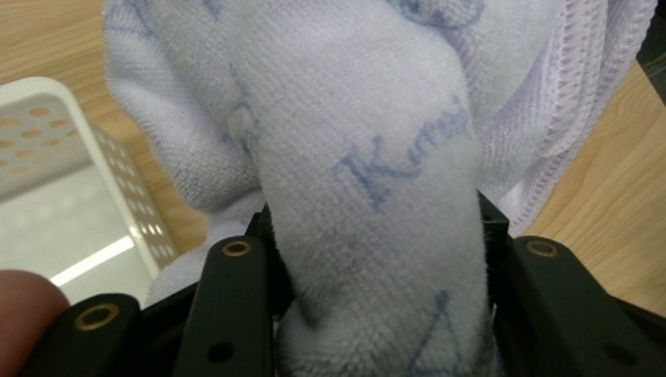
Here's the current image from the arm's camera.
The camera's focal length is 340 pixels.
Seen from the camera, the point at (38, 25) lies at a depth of 0.255 m.
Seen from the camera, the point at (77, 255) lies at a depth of 0.231 m.
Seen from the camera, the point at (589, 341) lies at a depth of 0.048 m.
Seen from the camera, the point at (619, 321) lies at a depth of 0.052 m.
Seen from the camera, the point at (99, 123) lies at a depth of 0.250 m.
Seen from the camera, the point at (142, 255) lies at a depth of 0.164 m.
